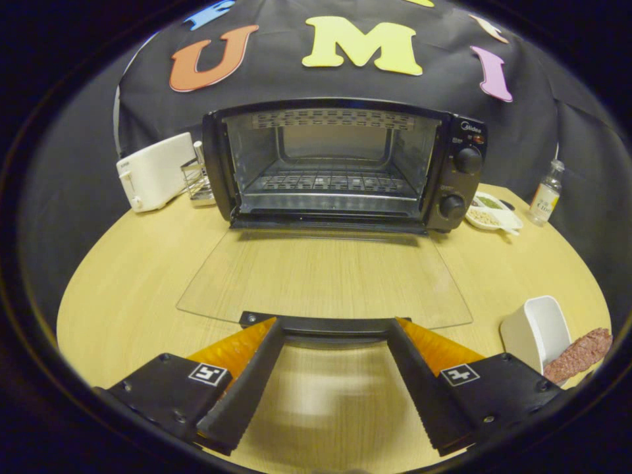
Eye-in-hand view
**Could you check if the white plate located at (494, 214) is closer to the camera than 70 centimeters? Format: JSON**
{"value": true}

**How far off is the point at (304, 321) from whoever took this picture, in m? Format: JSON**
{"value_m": 0.148}

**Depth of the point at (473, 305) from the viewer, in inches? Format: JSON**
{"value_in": 7.0}

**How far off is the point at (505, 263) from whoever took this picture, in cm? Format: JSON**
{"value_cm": 22.7}

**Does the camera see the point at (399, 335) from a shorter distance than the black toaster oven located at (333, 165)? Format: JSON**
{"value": true}

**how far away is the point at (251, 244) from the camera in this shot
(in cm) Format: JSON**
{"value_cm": 28.5}

